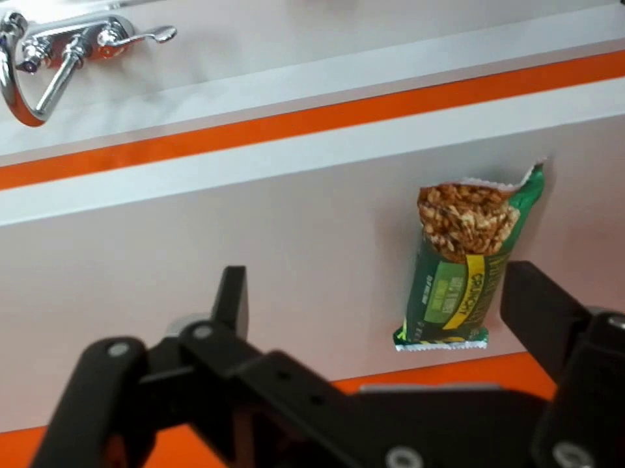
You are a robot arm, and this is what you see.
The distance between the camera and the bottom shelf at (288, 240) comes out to nine inches.
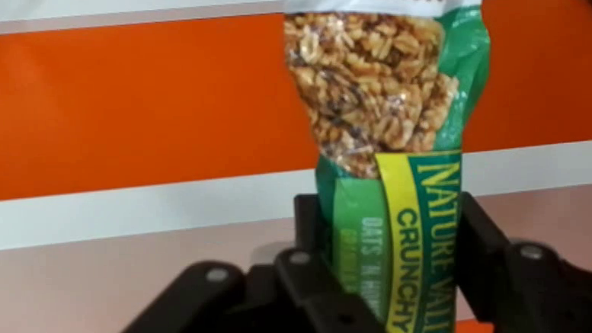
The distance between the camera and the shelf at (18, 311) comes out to eleven inches.
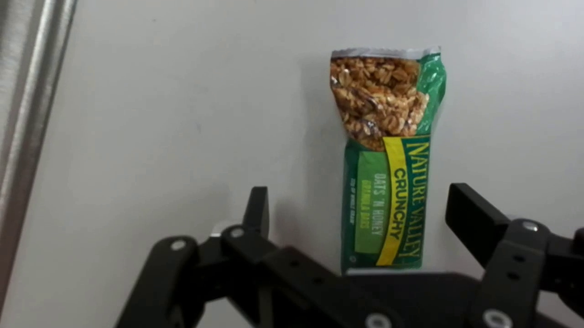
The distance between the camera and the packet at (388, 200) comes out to six inches.
